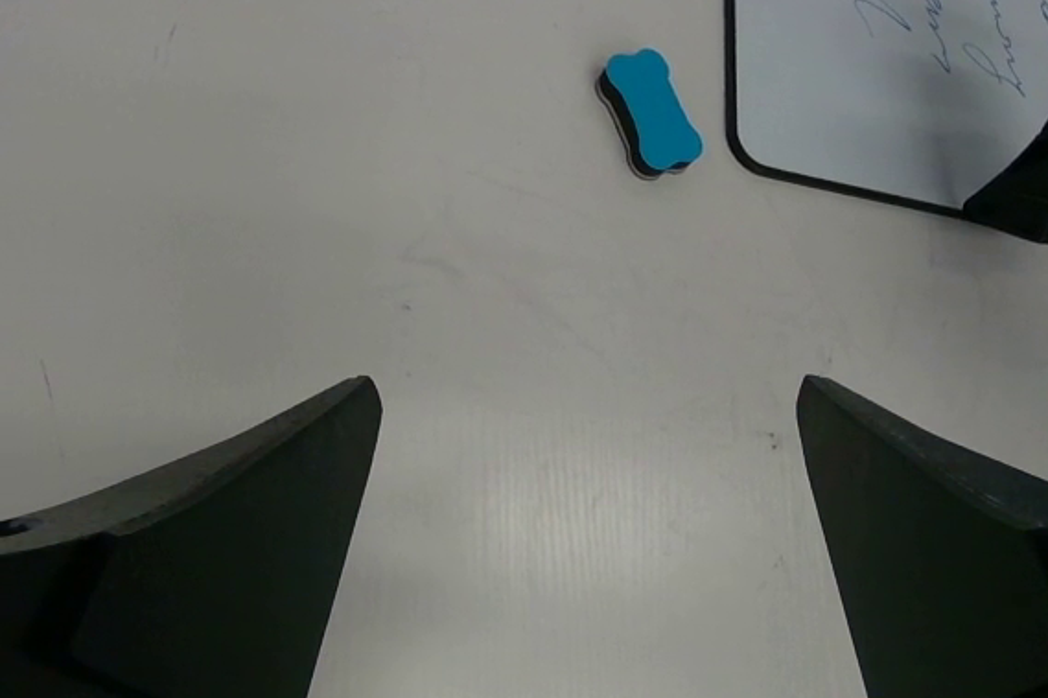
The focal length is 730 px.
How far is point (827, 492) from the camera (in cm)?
13.3
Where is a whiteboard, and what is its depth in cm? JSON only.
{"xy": [914, 17], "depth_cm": 52.4}
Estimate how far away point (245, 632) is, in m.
0.095
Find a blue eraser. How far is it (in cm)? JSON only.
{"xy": [660, 140], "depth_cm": 40.8}
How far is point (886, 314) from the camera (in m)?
0.441
